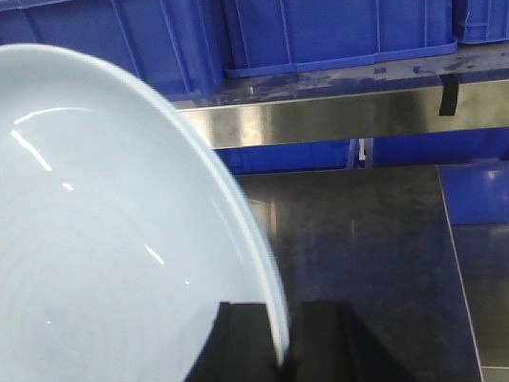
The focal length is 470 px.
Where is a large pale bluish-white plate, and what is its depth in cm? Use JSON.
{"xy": [116, 232], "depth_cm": 15.2}
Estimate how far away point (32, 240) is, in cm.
15.8
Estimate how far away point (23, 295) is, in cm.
16.2
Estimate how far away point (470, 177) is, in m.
1.073
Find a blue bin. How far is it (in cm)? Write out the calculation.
Location: (280, 31)
Opposite edges: (231, 35), (451, 22)
Span in the image = √((451 - 231)² + (35 - 22)²) = 220 px
Real span ≈ 32.7 cm
Depth = focal length · real span / span in the image = 470 · 32.7 / 220 = 69.9 cm
